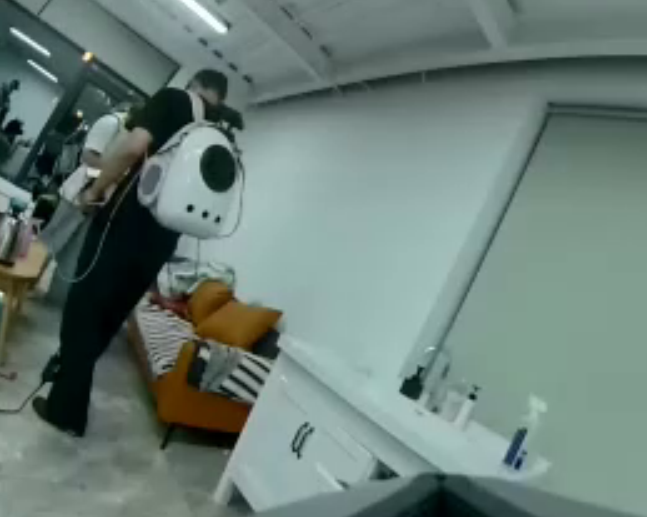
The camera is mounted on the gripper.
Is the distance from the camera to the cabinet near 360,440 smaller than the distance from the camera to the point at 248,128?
yes
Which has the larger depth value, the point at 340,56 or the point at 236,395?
the point at 340,56
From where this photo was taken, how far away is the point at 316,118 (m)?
3.54 m
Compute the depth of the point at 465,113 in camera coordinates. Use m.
2.13 m
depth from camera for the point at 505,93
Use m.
1.97 m
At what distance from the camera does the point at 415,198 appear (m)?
2.09 m
